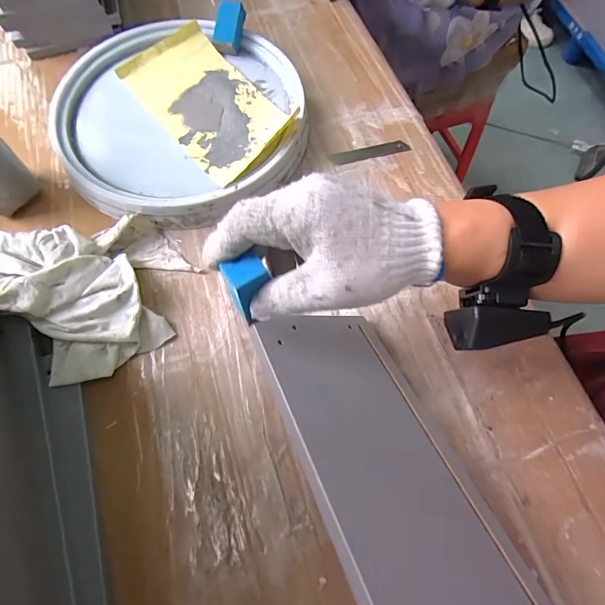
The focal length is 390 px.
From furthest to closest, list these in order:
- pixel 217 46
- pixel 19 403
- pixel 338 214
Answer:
pixel 217 46 > pixel 19 403 > pixel 338 214

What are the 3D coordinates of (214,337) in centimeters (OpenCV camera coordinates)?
(-8.8, 3.5, 39.0)

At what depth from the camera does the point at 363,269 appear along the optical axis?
0.732 ft

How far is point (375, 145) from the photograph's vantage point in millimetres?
487

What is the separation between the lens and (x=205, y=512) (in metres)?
0.334

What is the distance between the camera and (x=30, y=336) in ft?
1.221

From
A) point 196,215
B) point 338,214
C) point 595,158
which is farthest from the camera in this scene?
point 595,158

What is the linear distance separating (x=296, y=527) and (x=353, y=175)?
37.9cm

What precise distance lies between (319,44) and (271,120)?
18.1 cm

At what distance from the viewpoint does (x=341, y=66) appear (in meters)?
0.542

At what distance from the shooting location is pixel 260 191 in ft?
1.448

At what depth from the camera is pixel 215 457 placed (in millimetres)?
349

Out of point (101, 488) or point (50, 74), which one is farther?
point (50, 74)

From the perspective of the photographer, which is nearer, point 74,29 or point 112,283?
point 112,283

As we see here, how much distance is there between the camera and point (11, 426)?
12.79 inches

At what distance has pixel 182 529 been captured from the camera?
1.091ft

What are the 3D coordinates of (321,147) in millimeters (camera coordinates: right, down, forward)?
(24, -193, 486)

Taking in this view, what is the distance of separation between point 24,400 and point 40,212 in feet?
0.760

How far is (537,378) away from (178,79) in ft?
1.793

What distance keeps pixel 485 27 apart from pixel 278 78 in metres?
0.515

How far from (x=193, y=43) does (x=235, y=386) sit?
0.452 metres

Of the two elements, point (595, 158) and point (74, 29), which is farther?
point (595, 158)

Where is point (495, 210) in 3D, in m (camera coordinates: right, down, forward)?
(0.120, -0.057, 0.242)
